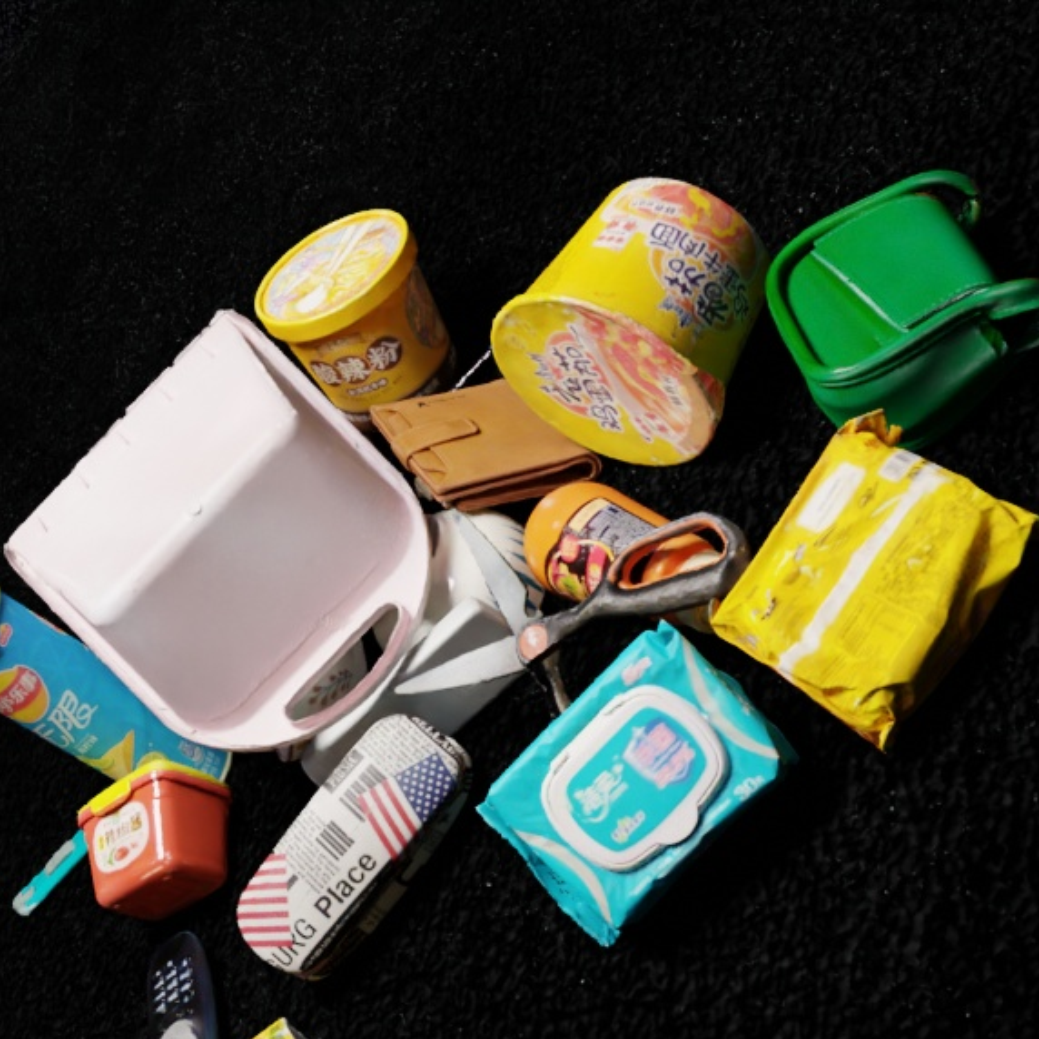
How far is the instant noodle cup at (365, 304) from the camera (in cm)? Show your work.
Endpoints: (322, 226), (411, 398)
Physical size ≈ 13.5 cm
Size in the image = √((411 - 322)² + (398 - 226)²) = 194 px
Focal length ≈ 1670 px
Distance from the camera = focal length × physical size / size in the image = 1670 × 13.5 / 194 = 116.2 cm
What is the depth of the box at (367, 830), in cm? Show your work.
Endpoints: (442, 733), (267, 965)
Physical size ≈ 16.2 cm
Size in the image = √((442 - 267)² + (965 - 733)²) = 291 px
Distance from the camera = focal length × physical size / size in the image = 1670 × 16.2 / 291 = 93.0 cm
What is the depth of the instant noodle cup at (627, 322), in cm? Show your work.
Endpoints: (748, 222), (554, 428)
Physical size ≈ 15.9 cm
Size in the image = √((748 - 554)² + (428 - 222)²) = 283 px
Distance from the camera = focal length × physical size / size in the image = 1670 × 15.9 / 283 = 93.8 cm
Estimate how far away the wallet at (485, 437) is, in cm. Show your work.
Endpoints: (372, 410), (600, 468)
Physical size ≈ 14.7 cm
Size in the image = √((600 - 372)² + (468 - 410)²) = 235 px
Distance from the camera = focal length × physical size / size in the image = 1670 × 14.7 / 235 = 104.5 cm
